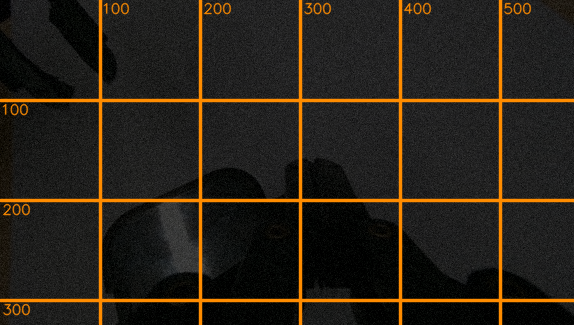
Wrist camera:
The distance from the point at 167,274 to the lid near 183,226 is 20 millimetres.
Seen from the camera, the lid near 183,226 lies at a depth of 127 millimetres.
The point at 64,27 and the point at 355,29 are 233 millimetres apart.
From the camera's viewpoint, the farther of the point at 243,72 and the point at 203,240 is the point at 243,72.
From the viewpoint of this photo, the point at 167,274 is 119 millimetres away.
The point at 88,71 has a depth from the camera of 288 millimetres.
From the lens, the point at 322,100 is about 251 millimetres away.
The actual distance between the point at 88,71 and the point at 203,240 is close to 259 millimetres.
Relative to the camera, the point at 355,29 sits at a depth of 284 millimetres.
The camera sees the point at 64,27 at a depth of 150 millimetres.
